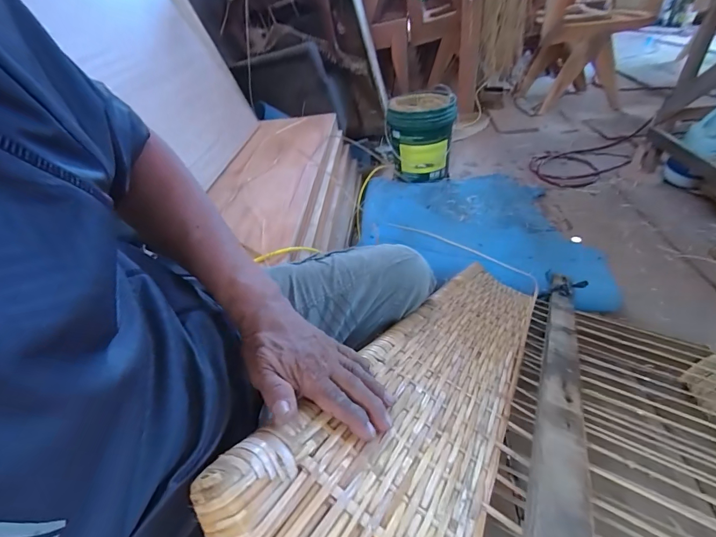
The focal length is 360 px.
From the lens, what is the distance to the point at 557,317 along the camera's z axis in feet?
2.270

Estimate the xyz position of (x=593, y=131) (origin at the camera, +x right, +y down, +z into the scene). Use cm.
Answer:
(129.5, -75.2, 197.3)

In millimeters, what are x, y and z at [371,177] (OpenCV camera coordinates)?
(64, -443, 1744)

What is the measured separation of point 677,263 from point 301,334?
126.3 cm

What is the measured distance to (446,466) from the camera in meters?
0.319

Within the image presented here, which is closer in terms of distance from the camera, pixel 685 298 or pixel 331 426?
pixel 331 426

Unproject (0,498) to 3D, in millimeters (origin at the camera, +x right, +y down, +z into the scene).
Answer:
(-145, 93, 145)

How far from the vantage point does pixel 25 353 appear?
13.9 centimetres

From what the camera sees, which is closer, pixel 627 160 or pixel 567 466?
pixel 567 466

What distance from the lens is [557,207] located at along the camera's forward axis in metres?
1.462

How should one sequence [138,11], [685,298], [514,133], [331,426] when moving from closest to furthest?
[331,426] < [685,298] < [138,11] < [514,133]

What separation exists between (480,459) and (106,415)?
0.309 metres

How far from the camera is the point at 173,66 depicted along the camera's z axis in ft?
4.507

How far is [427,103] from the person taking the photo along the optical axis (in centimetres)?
151.9

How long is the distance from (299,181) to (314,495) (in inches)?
37.27

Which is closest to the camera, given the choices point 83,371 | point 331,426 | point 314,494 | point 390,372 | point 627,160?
point 83,371

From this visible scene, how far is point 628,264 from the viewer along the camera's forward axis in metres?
1.095

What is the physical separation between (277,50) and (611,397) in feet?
5.829

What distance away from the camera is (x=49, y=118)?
0.156 m

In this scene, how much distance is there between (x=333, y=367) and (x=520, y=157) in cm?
176.3

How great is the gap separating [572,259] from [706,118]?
794mm

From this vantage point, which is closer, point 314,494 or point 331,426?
point 314,494

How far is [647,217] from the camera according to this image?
52.04 inches
